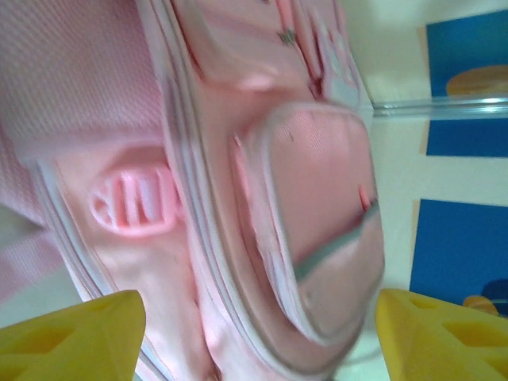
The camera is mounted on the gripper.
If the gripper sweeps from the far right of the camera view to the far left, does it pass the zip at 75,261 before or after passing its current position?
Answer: after
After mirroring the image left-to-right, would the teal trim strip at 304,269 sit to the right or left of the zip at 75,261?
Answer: left
